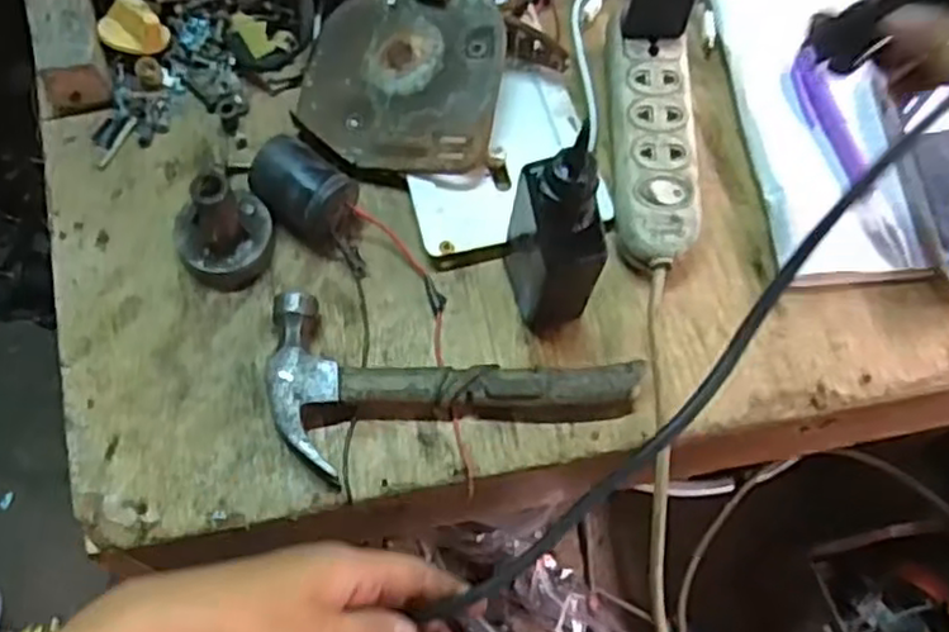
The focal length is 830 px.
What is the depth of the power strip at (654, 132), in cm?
49.8
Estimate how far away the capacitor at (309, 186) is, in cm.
49.5
